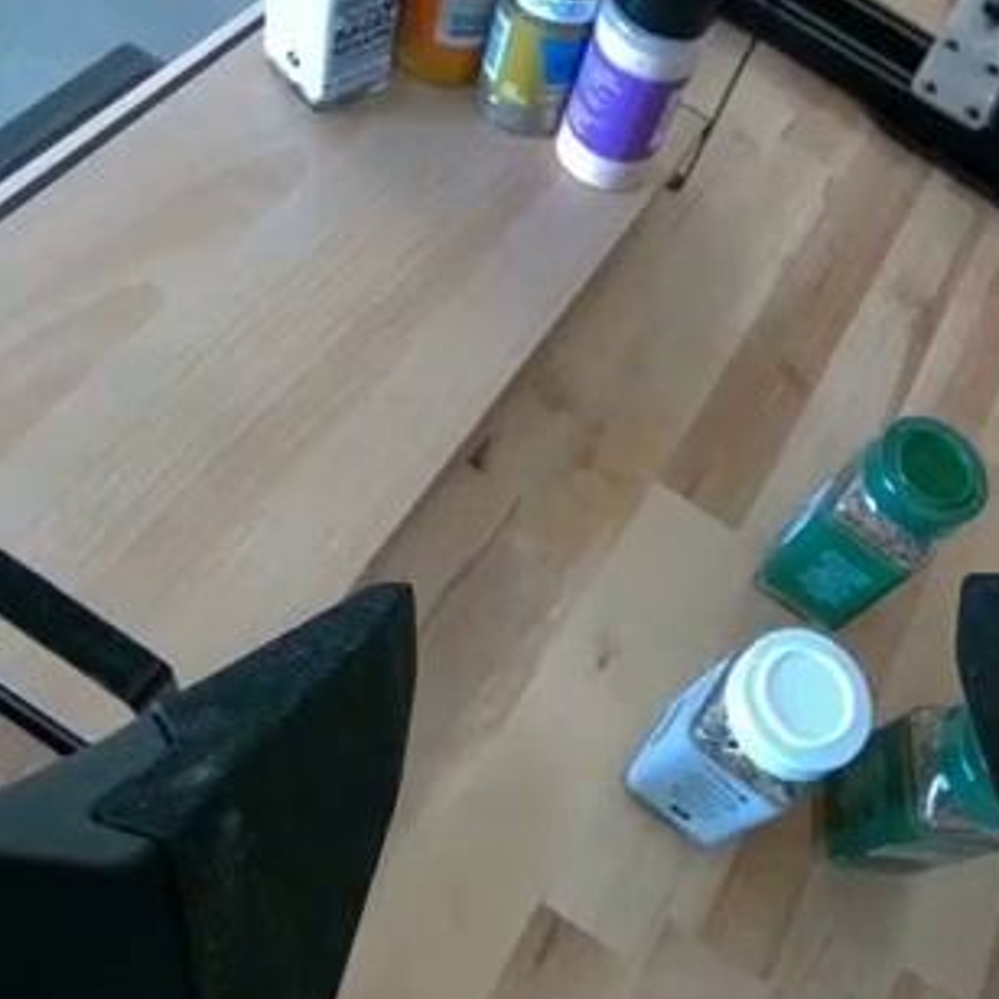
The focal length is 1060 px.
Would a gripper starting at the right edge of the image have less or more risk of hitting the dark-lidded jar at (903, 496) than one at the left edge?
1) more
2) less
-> 1
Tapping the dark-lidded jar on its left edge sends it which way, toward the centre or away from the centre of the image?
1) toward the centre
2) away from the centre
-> 2
